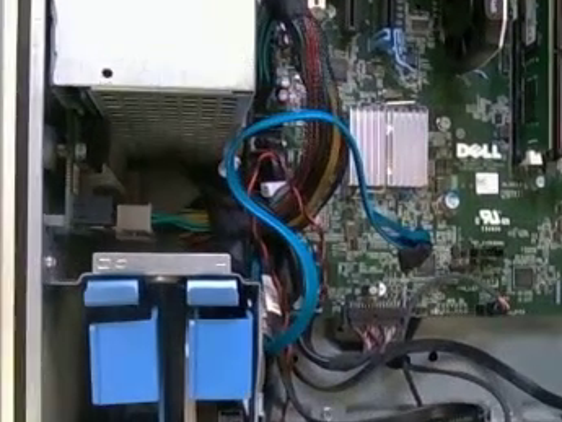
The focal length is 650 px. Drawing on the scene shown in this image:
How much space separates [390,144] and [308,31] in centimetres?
9.2

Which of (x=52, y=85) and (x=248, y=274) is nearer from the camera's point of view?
(x=52, y=85)

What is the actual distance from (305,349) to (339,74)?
150 mm

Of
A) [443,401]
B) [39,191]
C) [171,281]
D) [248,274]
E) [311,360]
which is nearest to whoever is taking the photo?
[39,191]

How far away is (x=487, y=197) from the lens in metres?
0.370

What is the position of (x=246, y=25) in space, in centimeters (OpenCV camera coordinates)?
(-1.1, -5.7, 20.5)

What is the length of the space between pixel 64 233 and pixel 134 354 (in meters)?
0.048

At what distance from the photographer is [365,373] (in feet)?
1.167

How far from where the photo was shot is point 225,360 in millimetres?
204

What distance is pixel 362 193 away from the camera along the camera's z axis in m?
0.344

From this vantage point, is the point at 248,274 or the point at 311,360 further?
the point at 311,360

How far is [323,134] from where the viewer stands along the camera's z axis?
289mm

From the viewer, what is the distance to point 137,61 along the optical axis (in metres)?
0.199

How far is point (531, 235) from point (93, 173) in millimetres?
255

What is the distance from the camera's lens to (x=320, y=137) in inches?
11.53

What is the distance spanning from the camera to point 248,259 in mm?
291

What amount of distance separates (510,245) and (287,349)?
14.0 cm

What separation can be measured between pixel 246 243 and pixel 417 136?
0.124 meters

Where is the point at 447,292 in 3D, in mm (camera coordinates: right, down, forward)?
(92, 46, 362)

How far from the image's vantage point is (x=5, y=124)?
13.87 inches

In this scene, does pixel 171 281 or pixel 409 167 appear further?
pixel 409 167

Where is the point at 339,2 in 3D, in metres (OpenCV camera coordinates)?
(0.031, -0.112, 0.361)

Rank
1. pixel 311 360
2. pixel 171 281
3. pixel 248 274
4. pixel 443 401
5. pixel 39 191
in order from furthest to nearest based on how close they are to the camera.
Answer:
pixel 443 401, pixel 311 360, pixel 248 274, pixel 171 281, pixel 39 191
